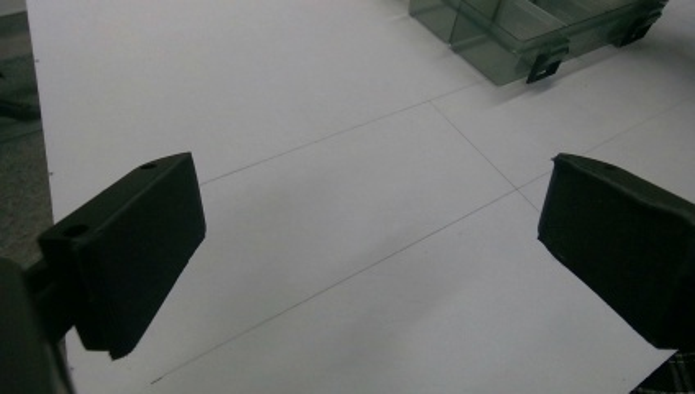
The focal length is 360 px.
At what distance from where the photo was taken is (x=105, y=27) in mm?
295

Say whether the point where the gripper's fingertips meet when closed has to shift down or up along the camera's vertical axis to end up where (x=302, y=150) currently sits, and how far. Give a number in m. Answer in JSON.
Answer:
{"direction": "up", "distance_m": 0.026}

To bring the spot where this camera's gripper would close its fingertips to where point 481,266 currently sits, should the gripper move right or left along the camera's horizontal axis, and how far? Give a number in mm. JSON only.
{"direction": "right", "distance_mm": 67}

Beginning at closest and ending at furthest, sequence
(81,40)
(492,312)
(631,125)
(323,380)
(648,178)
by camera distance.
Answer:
(323,380)
(492,312)
(648,178)
(631,125)
(81,40)

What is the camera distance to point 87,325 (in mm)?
61

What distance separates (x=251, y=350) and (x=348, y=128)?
150 mm

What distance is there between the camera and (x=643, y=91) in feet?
0.939

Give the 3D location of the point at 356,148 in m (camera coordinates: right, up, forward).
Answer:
(0.006, 0.032, 0.234)

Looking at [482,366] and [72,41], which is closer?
[482,366]

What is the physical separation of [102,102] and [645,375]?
0.351 m

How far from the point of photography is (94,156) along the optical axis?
0.218 m

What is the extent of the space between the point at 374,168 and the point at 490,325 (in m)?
0.110

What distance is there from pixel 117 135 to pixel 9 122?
1190mm

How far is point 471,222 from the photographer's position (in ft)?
0.679

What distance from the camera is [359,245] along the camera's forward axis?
0.195m

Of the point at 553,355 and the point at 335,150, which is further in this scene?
the point at 335,150

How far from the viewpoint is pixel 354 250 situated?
0.193 m

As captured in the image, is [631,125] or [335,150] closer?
[335,150]

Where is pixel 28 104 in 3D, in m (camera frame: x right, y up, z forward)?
(-0.970, 0.283, 1.074)

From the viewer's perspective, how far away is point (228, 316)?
0.169 metres

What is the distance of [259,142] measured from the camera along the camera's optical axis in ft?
0.766

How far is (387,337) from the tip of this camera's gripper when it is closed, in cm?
9.4

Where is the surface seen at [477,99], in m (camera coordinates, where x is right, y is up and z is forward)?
(0.099, 0.074, 0.270)

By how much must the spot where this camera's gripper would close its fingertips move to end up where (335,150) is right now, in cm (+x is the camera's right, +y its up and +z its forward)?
(-1.3, 2.6, 12.5)

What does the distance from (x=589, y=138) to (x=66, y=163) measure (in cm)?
34.6

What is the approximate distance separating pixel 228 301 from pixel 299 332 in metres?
0.038

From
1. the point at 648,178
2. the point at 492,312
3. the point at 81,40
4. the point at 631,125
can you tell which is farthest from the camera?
the point at 81,40
